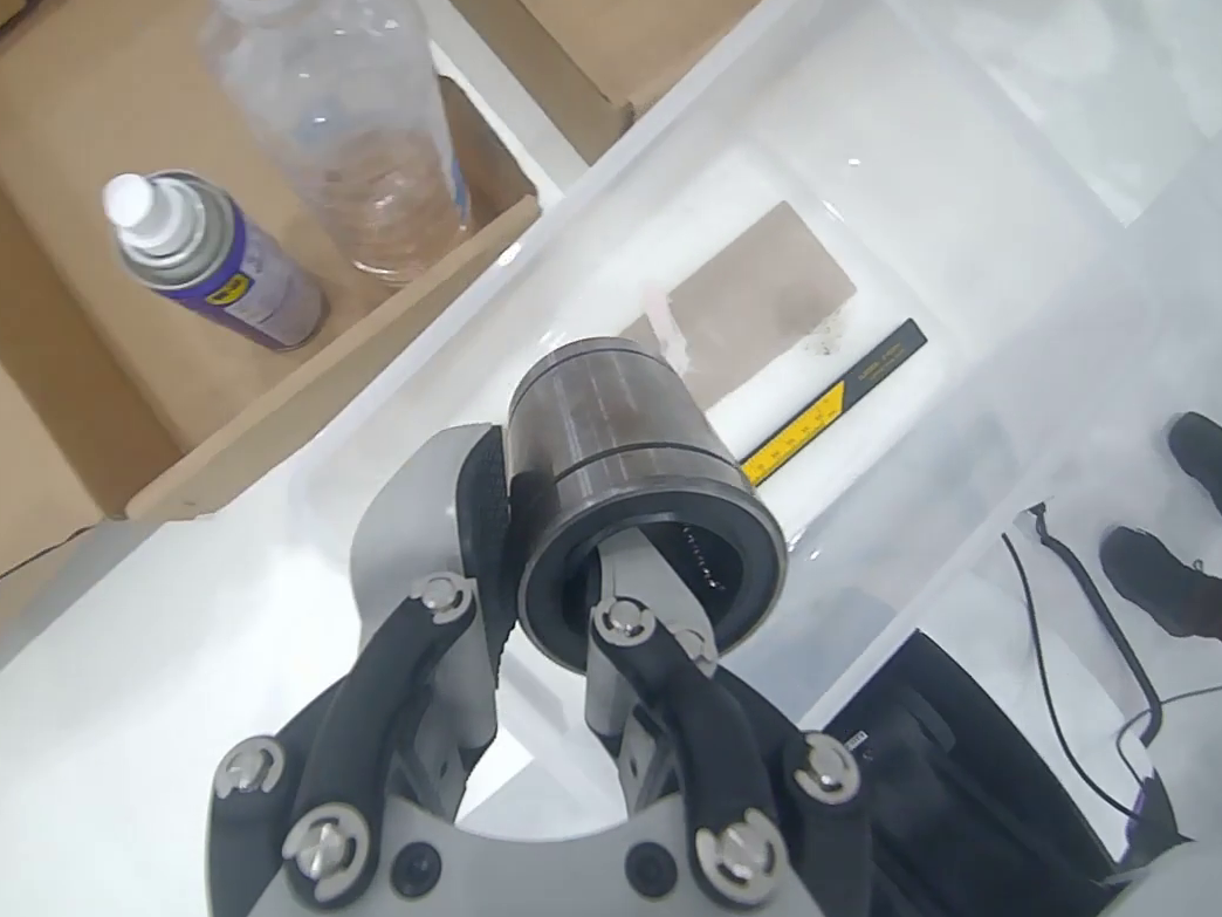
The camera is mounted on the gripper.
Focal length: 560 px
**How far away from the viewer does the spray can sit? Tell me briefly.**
The spray can has a depth from the camera of 18 centimeters.

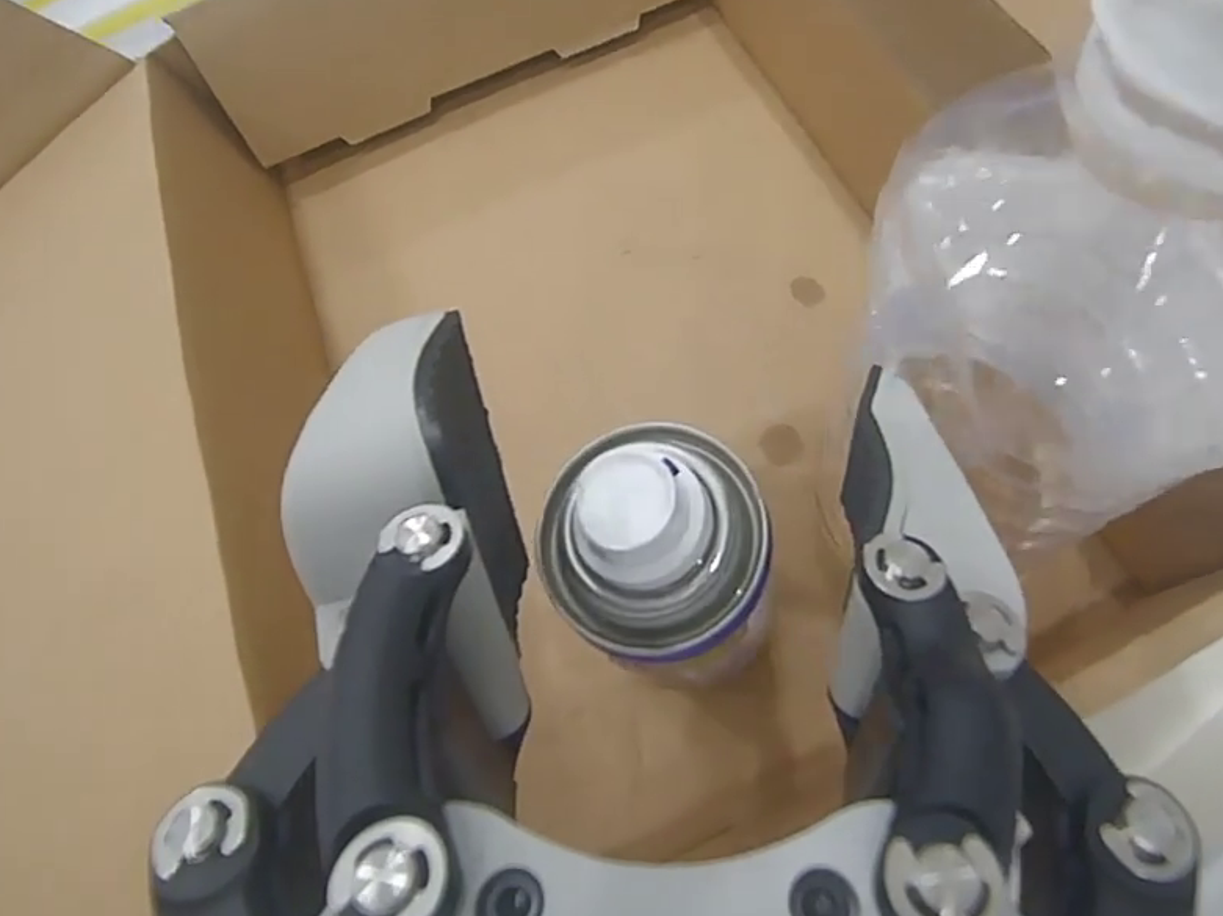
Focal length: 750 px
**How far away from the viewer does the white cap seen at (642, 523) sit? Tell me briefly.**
The white cap seen at (642, 523) has a depth from the camera of 12 centimeters.

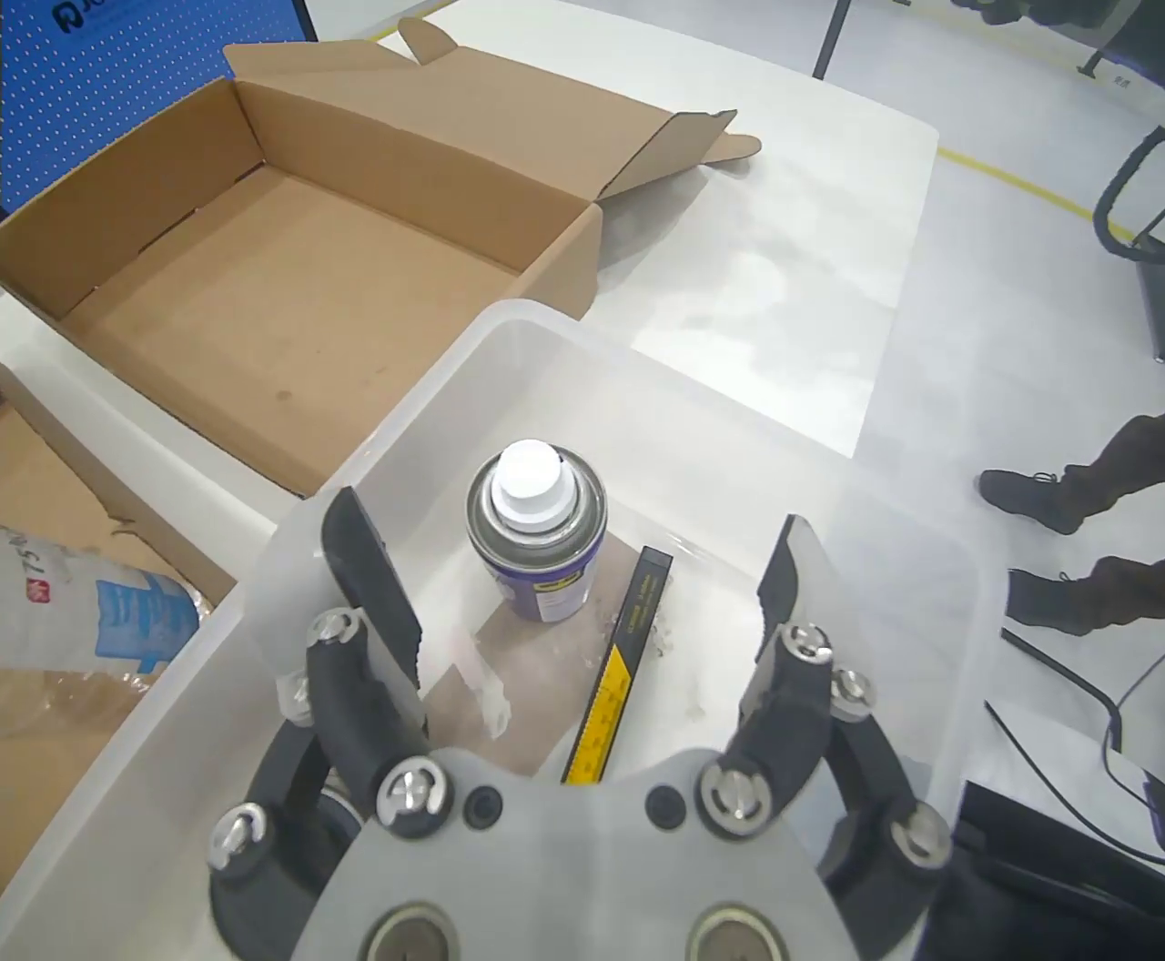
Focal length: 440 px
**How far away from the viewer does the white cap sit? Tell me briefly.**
The white cap has a depth from the camera of 11 centimeters.

